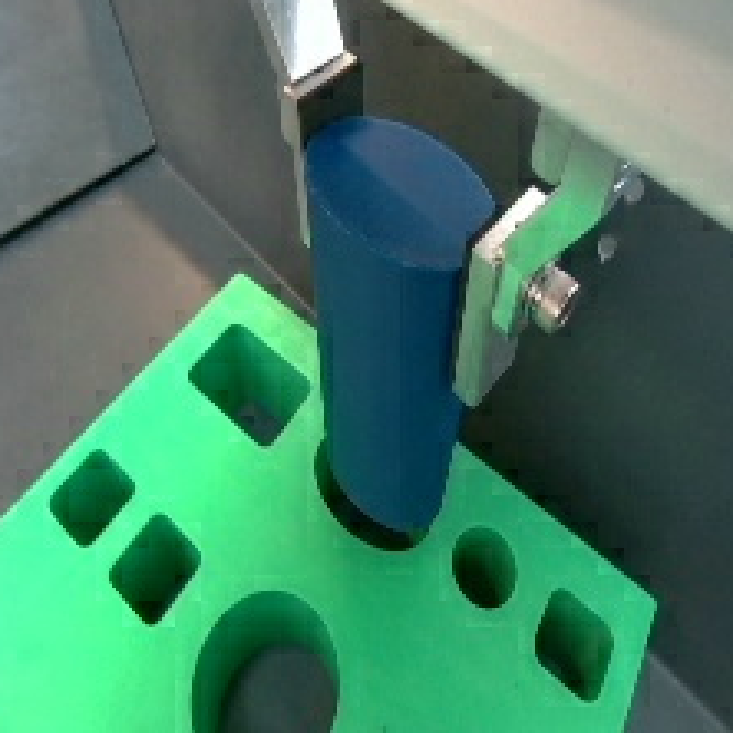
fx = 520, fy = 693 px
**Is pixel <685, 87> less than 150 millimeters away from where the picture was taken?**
Yes.

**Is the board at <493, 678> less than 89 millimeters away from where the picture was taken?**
No.

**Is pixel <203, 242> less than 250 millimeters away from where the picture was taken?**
No.

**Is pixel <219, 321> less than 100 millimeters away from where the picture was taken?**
No.

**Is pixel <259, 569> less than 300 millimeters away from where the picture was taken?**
Yes.

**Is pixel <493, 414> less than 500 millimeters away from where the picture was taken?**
Yes.

